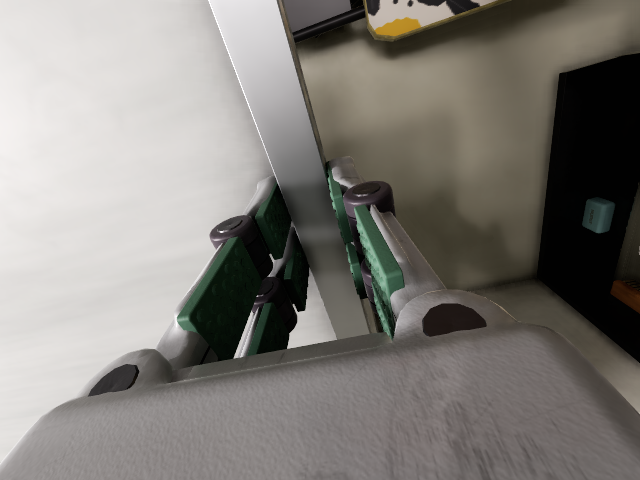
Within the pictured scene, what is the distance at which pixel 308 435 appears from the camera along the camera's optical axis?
2.9 centimetres

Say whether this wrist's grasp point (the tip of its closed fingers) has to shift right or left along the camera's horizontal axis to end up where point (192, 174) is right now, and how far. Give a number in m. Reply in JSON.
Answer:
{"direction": "left", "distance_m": 0.063}

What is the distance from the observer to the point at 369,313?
0.459m

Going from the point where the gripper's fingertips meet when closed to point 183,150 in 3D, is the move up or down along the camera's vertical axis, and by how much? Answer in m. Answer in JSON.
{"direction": "up", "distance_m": 0.037}

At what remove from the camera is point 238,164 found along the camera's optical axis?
0.132 meters

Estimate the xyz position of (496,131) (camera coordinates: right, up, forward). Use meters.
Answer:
(0.414, 0.254, 0.625)

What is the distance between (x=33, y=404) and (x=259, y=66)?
0.361m

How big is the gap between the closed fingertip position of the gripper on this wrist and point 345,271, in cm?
3.2

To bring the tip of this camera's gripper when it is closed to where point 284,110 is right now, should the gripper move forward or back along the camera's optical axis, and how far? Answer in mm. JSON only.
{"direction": "back", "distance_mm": 26}

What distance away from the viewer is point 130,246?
15.7 centimetres

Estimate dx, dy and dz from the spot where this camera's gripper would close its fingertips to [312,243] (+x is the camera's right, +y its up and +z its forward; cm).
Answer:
(-0.3, -0.8, 0.6)

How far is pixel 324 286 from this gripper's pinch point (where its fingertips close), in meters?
0.039

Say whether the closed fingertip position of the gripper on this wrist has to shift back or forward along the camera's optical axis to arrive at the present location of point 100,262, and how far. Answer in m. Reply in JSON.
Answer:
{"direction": "forward", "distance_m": 0.034}

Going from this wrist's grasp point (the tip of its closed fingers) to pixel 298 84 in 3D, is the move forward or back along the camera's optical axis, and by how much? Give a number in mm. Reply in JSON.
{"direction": "back", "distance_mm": 31}

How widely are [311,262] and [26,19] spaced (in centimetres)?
15.0

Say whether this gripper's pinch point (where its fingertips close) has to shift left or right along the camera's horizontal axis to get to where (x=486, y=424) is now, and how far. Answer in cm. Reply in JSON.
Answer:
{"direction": "right", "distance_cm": 1.7}

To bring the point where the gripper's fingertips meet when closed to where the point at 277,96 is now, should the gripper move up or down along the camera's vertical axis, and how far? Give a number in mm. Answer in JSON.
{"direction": "up", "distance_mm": 48}

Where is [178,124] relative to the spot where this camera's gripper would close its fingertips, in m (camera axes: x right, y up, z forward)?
(-0.064, 0.047, -0.007)

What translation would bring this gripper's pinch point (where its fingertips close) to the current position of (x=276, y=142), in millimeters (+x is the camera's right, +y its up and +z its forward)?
(-17, 34, -20)

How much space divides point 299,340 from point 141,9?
0.655 feet
